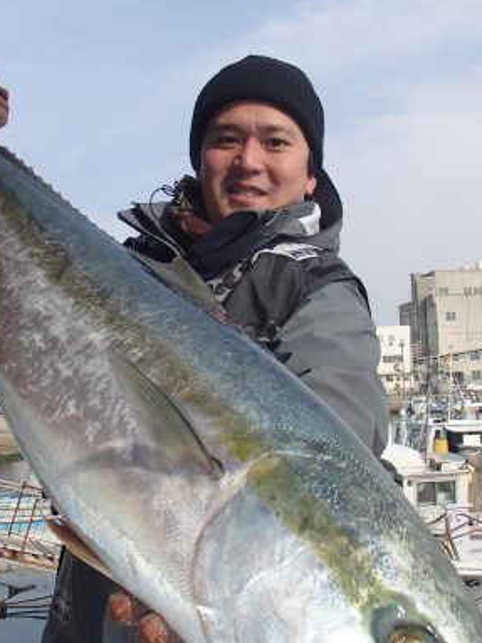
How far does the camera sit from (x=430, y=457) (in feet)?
48.1

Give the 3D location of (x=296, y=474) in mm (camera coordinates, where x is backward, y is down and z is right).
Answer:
(-1533, 292, 106)

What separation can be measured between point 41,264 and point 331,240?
2.84 feet

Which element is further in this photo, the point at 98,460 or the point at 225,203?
the point at 225,203

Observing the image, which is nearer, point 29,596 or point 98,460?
point 98,460

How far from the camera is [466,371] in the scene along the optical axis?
7484 cm

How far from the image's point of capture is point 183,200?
272cm

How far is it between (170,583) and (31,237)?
1.14 metres

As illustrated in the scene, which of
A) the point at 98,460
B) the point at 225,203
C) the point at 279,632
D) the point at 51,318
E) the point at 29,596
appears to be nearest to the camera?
the point at 279,632

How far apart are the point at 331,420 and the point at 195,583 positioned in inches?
17.1

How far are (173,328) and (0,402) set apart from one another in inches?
18.9

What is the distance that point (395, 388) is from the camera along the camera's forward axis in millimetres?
73535

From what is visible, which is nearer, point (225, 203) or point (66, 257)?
point (66, 257)

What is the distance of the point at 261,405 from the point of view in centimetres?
164

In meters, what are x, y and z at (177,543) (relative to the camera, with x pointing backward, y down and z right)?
(-1.48, 0.41, -0.12)

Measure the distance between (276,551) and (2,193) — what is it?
144cm

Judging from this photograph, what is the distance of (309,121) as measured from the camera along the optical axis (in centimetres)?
272

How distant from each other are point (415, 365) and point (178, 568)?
66.7 metres

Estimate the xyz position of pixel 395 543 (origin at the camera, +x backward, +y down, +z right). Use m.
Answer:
(-1.47, 0.41, 0.28)

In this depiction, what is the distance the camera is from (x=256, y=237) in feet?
7.41

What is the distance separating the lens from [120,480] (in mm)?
1592

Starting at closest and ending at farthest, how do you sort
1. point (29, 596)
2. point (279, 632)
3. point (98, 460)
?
point (279, 632) → point (98, 460) → point (29, 596)

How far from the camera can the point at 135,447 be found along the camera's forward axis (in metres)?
1.61
